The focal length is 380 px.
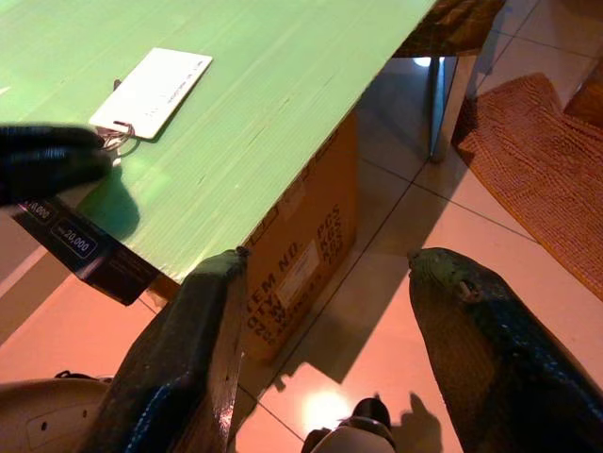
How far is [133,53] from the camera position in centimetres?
28.3

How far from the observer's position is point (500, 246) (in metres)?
0.742

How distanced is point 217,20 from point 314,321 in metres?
0.585

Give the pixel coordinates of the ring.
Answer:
[117, 133]

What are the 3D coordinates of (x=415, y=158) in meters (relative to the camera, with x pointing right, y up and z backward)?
(0.267, 0.152, -0.856)

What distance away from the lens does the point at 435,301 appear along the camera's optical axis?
0.086m

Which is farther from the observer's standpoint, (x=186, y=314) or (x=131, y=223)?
(x=131, y=223)

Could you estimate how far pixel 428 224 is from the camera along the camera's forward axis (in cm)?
79.1

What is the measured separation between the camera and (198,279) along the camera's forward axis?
7.6 centimetres

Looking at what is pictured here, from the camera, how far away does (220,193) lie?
212 millimetres

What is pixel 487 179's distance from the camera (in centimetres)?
80.1

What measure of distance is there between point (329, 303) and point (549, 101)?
0.675m

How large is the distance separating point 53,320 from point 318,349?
59.2 centimetres

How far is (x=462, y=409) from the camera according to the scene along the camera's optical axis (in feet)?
0.251

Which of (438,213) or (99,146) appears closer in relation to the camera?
(99,146)

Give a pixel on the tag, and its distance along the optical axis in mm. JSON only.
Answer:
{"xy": [151, 90], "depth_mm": 257}

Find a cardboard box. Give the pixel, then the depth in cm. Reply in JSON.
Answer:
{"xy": [301, 244], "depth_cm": 54.9}

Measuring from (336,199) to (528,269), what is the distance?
421mm

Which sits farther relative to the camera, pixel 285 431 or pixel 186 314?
pixel 285 431

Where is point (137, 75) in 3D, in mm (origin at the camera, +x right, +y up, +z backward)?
(-114, 105, -266)
